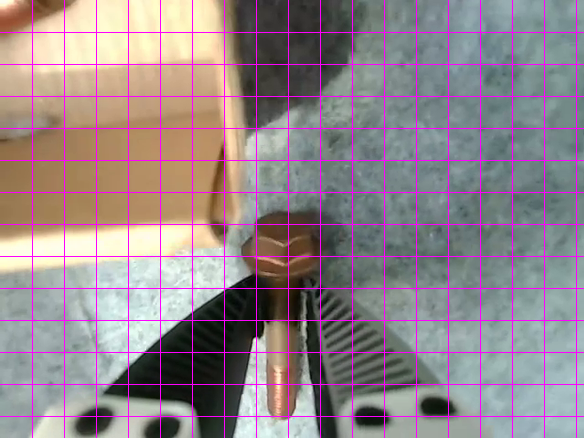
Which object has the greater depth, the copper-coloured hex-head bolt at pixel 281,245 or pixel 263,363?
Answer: pixel 263,363
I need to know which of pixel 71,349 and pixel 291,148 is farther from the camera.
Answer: pixel 71,349
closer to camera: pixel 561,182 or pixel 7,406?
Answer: pixel 561,182
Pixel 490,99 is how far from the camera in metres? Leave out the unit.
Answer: 0.119
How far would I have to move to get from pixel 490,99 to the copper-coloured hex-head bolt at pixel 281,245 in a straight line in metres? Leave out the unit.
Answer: 0.074
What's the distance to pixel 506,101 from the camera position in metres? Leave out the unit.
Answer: 0.120
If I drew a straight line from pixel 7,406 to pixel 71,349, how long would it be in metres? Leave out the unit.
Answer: 0.038
